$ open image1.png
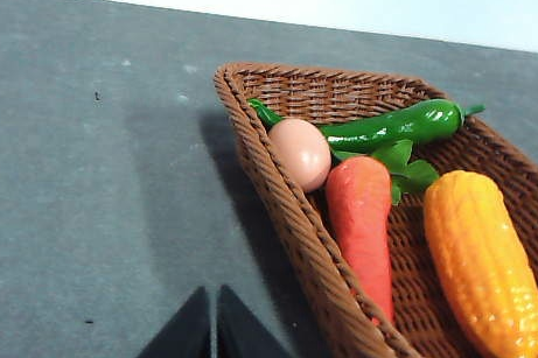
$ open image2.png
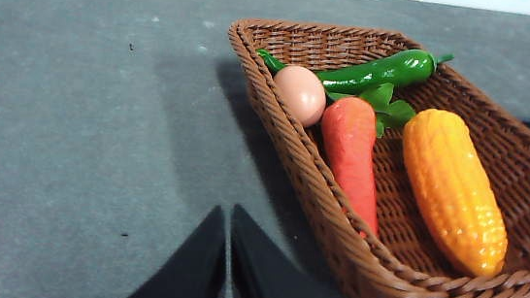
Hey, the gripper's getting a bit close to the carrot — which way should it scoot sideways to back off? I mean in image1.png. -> left
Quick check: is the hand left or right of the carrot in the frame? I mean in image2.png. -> left
